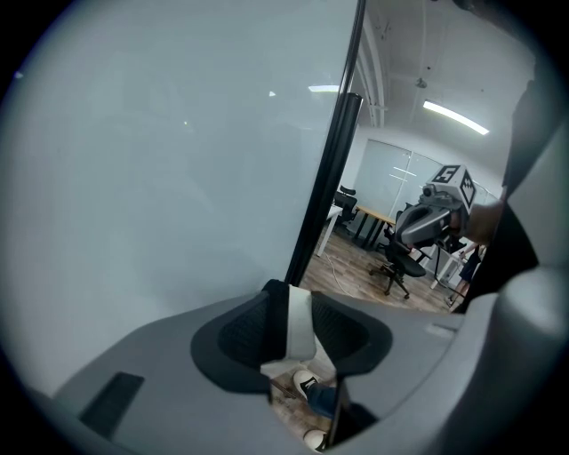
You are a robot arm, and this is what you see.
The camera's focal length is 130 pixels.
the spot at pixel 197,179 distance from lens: 4.4 cm
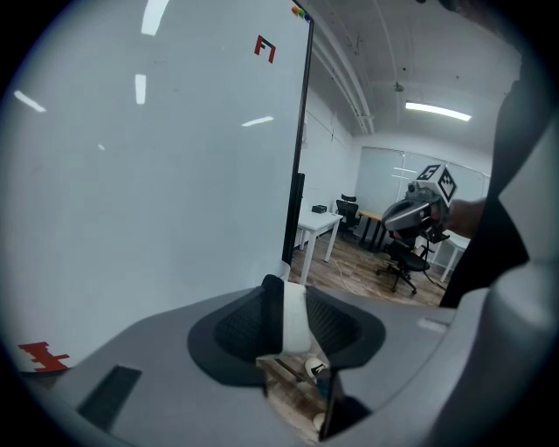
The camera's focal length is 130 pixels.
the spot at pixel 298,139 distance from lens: 28.5 cm
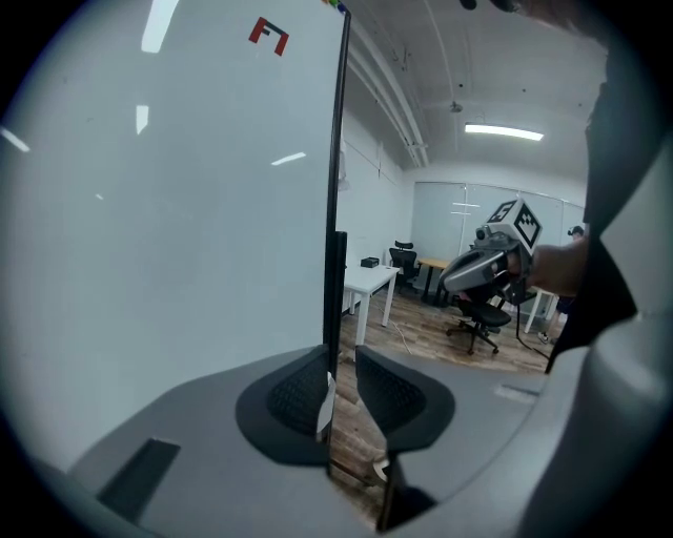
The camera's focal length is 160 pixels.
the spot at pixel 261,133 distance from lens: 11.7 cm
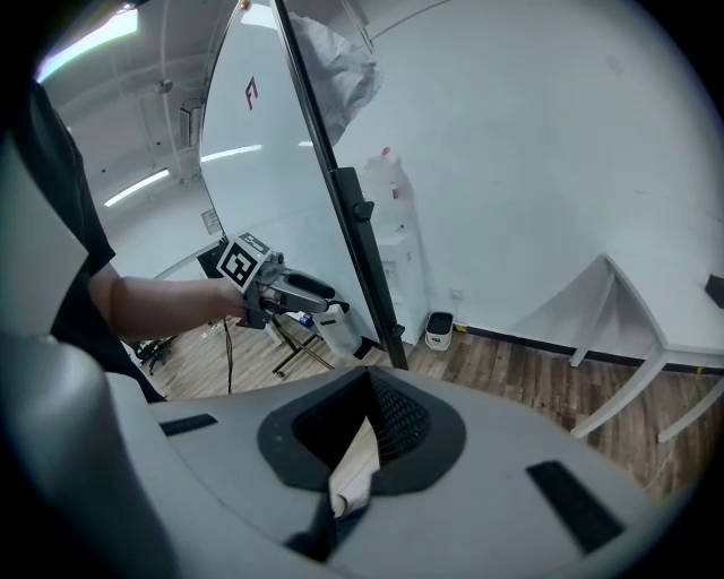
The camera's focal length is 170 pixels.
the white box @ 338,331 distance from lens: 33.1 cm
